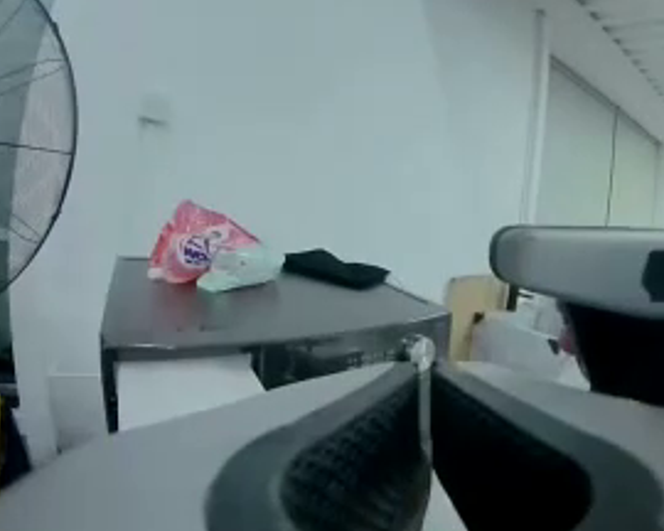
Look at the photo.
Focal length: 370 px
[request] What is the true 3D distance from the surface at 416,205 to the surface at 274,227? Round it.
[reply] About 0.7 m
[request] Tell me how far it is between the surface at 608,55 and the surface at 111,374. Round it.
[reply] About 3.6 m
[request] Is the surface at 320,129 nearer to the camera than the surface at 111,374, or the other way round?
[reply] The surface at 111,374
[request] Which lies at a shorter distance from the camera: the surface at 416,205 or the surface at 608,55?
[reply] The surface at 416,205
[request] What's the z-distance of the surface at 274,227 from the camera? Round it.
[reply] About 1.3 m
